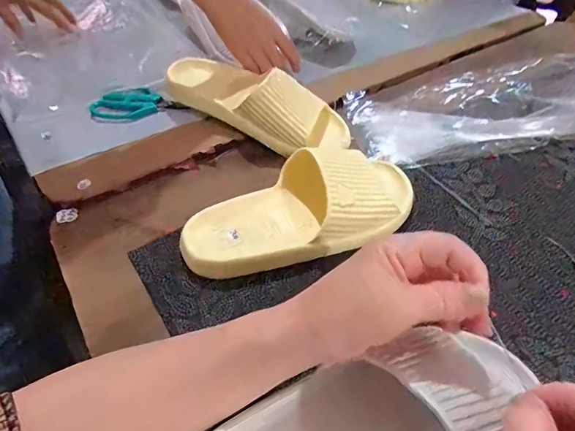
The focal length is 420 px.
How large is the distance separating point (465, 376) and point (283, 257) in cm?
18.0

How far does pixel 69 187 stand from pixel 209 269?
23.8cm

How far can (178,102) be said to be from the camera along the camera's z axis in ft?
1.833

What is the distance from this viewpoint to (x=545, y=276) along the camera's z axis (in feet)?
1.316

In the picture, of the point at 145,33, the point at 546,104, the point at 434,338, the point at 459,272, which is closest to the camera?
the point at 459,272

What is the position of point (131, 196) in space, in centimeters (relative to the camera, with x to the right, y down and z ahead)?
(-17.3, -2.1, 46.4)

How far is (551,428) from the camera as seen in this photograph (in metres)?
0.205

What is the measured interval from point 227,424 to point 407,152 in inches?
14.50

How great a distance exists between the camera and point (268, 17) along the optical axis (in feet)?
2.103

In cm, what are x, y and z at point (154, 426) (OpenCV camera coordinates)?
(-8.3, 13.2, 26.1)

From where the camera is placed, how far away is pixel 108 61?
73.8 centimetres

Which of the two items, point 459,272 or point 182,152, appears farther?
point 182,152

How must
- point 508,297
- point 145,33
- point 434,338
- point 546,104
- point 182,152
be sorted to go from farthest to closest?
point 145,33, point 546,104, point 182,152, point 508,297, point 434,338

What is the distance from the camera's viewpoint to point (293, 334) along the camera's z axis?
254mm

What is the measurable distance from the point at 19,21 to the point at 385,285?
2.507 feet

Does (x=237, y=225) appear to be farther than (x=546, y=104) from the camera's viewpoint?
No

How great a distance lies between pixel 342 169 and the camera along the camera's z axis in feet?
1.405

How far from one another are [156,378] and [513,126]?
1.715ft

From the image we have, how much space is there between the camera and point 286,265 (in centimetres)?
39.4

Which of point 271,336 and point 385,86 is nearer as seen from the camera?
point 271,336

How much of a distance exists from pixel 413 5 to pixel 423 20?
40 mm

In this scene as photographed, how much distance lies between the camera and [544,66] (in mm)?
603

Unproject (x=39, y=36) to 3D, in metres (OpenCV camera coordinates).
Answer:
(-0.415, -0.299, 0.701)
